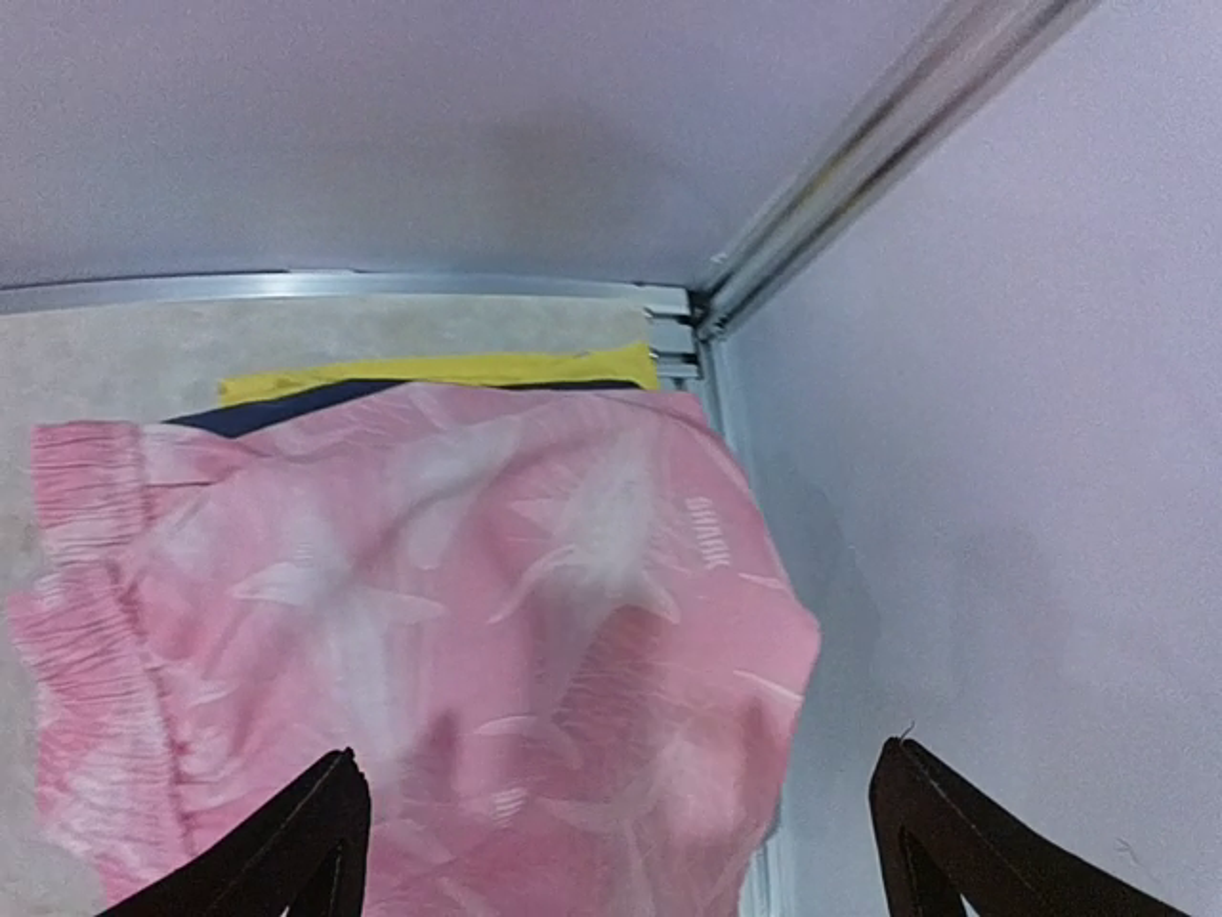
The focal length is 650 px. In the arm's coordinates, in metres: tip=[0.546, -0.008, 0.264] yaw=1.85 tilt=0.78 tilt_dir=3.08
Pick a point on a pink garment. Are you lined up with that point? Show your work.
Pink garment: at (520, 597)
Where the gripper would land if lowered straight down: (516, 722)
Offset right in the picture ≈ 0.003 m
Offset up in the picture ≈ 0.040 m
Picture right, in the arm's axes = (cos(yaw), sin(yaw)) = (cos(1.85), sin(1.85)) = (-0.276, 0.961)
Picture up, in the arm's axes = (-sin(yaw), cos(yaw)) = (-0.961, -0.276)
Move = offset right * picture right + offset up * picture up = 0.003 * (-0.276, 0.961) + 0.040 * (-0.961, -0.276) = (-0.039, -0.008) m
New position = tip + move = (0.546, -0.008) + (-0.039, -0.008) = (0.507, -0.016) m
Length of the move = sqrt((-0.039)^2 + (-0.008)^2) = 0.040 m
Lined up (within 0.02 m)? 0.040 >= 0.02, so no
